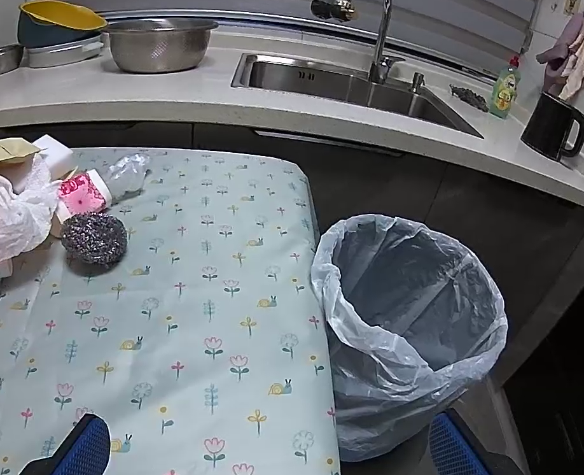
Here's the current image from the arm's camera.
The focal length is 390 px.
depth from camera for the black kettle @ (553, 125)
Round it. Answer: approx. 0.86 metres
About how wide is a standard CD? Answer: About 12 cm across
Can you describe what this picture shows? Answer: A kitchen with a table covered by a flower-and-snail patterned cloth, an open lined trash bin beside it, and a counter with a sink, bowls and a kettle behind.
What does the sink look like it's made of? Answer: Stainless steel
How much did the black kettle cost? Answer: I can't tell the kettle's price from the photo.
